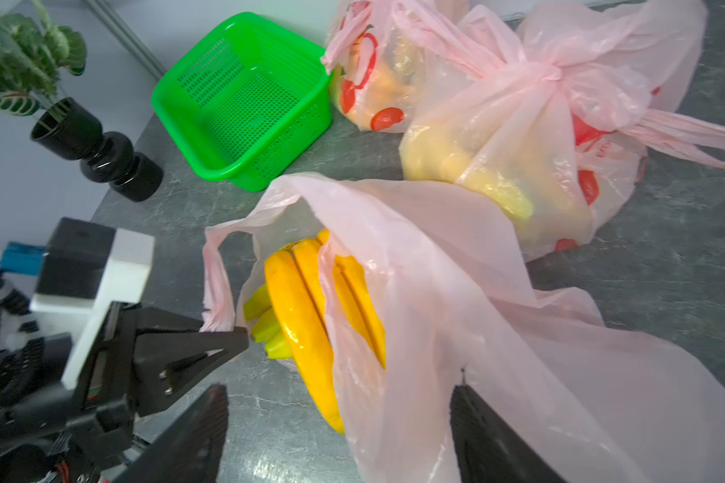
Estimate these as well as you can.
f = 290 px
**Question:** Find the left/right offset of the pink bag at pixel (375, 62) relative to the tips of the gripper.
1. left by 2 in
2. right by 2 in
**Answer:** 2. right by 2 in

**Question:** How big a vertical shift, in the gripper's frame, aims the gripper at the pink bag at pixel (375, 62)?
1. up by 4 in
2. down by 4 in
**Answer:** 1. up by 4 in

**Question:** How far in front of the tool tip does the pink bag at pixel (375, 62) sit along the gripper's pointing direction, ignoring sideways offset?
1. 28 in
2. 4 in
3. 8 in
4. 15 in
**Answer:** 4. 15 in

